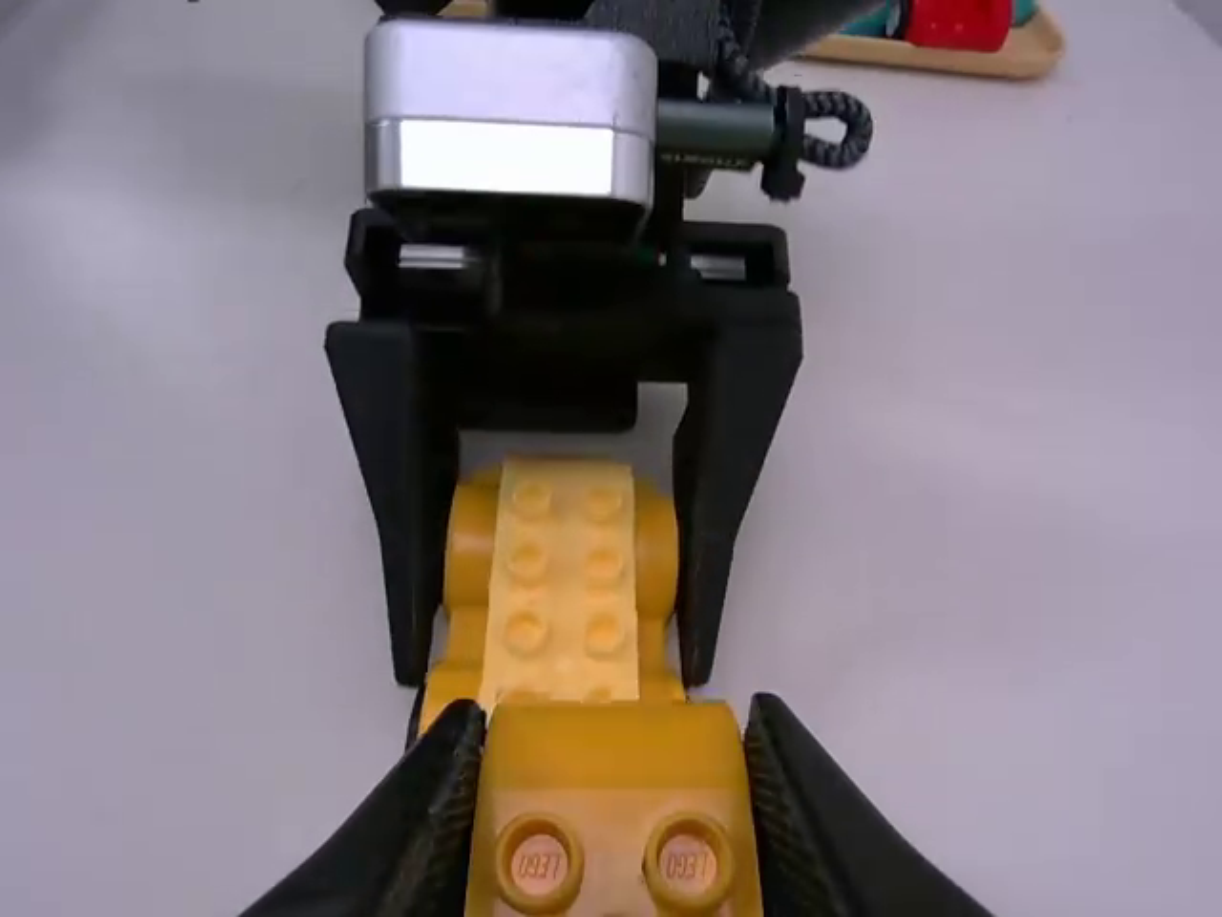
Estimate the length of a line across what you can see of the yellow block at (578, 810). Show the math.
Real size ≈ 3.0 cm
Edges: (478, 810), (749, 810)
Size in the image = 749 - 478 = 271 px
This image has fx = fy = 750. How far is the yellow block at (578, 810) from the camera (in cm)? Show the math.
Depth = focal length × real size / size in the image = 750 × 3.0 / 271 = 8.3 cm
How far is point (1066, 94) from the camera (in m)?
0.402
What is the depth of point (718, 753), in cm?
8.8
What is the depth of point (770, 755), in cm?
7.8
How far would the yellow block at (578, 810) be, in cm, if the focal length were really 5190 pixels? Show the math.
Depth = focal length × real size / size in the image = 5190 × 3.0 / 271 = 57.5 cm
